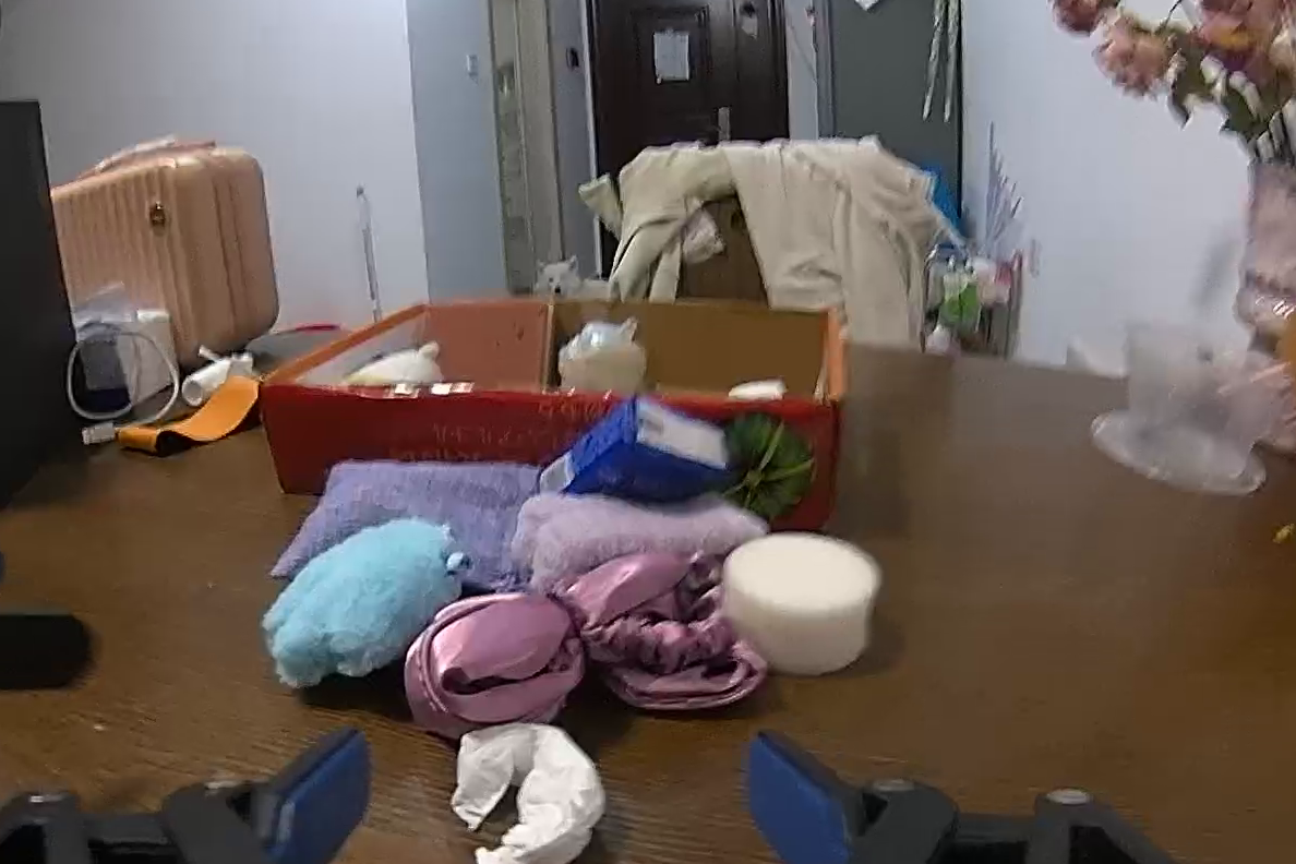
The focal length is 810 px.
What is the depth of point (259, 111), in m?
2.748
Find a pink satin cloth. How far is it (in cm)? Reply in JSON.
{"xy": [663, 648], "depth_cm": 27.5}
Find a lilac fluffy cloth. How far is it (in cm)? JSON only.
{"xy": [566, 535], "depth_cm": 32.2}
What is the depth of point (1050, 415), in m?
0.544
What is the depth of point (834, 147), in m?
1.110
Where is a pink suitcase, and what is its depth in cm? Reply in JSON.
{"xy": [166, 219], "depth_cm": 69.4}
